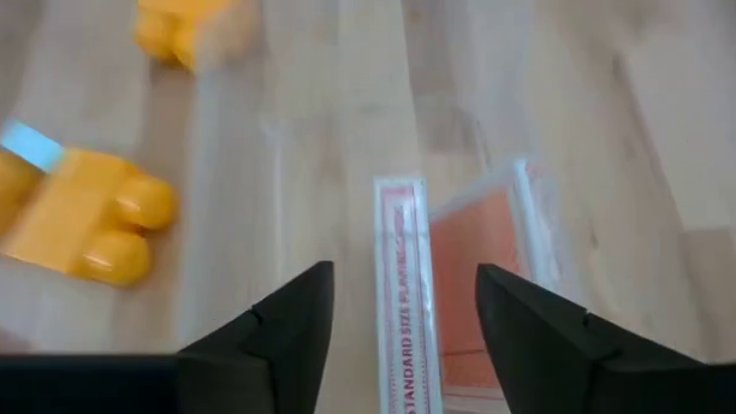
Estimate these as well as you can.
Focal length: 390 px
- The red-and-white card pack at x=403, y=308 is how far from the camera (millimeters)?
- About 129 mm.
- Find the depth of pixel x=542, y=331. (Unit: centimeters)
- About 7.1 cm.
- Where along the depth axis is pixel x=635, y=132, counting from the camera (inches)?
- About 8.7 in.
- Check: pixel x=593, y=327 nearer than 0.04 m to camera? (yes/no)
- No.
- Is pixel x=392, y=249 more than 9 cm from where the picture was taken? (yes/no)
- Yes.
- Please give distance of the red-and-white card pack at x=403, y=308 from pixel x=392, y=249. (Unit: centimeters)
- About 2.0 cm.
